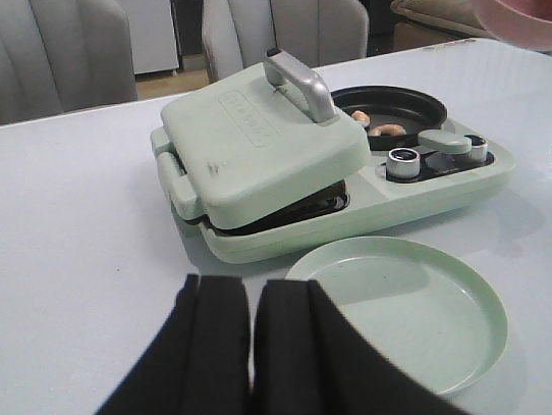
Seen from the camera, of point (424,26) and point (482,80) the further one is point (424,26).
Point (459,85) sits 90.1 cm from the camera.
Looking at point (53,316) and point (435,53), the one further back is point (435,53).
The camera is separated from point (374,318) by 43.3 cm.
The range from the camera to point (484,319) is 42.2 cm.
